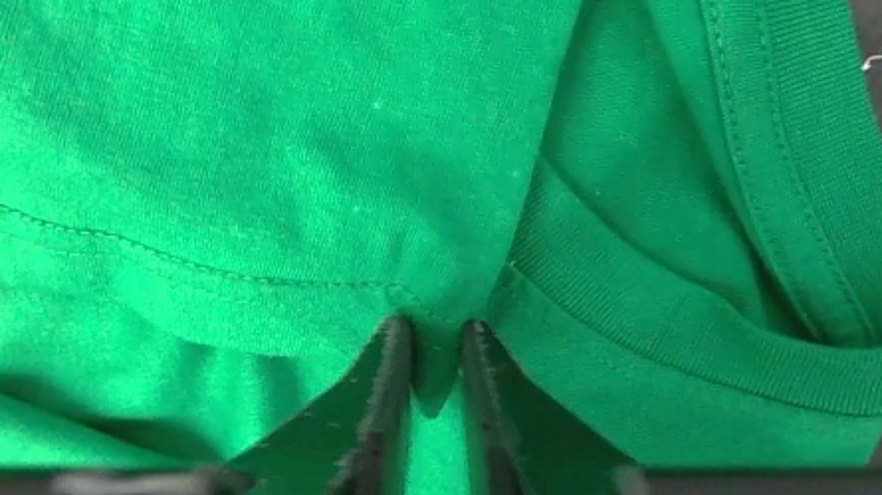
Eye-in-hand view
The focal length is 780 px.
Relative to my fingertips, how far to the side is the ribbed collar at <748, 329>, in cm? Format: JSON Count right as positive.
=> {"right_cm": 6}
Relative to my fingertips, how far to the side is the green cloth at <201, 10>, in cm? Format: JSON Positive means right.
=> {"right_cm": -4}
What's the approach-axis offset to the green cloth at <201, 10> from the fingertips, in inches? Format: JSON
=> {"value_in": 1}
